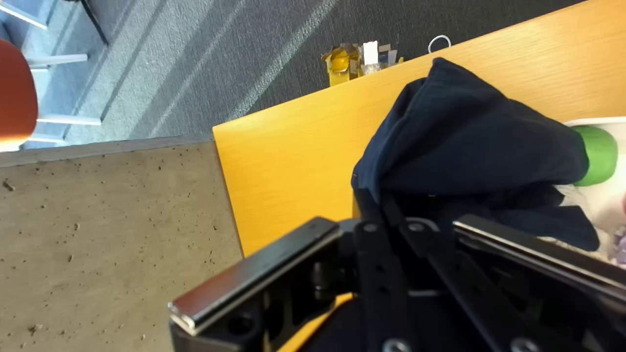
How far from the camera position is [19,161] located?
1.588ft

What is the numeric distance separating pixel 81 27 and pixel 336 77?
201.0 cm

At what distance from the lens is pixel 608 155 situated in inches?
16.57

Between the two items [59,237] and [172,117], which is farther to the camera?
[172,117]

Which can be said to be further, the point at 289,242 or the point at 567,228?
the point at 567,228

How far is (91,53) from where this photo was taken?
222.5cm

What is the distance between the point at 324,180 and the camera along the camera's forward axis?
0.69 metres

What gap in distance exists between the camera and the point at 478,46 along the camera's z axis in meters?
0.54

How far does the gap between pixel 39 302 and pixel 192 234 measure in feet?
0.88

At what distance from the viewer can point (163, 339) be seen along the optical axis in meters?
0.08

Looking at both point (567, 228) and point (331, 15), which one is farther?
point (331, 15)

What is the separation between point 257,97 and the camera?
1669 millimetres

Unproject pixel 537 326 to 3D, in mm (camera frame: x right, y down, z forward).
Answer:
(46, 31, 74)

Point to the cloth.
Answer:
(479, 137)

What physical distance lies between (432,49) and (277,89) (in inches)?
26.71

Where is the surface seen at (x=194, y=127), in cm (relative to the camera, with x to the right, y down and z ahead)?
(-62.6, -26.0, 189.5)

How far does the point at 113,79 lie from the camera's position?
7.095 feet

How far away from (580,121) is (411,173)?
0.44m
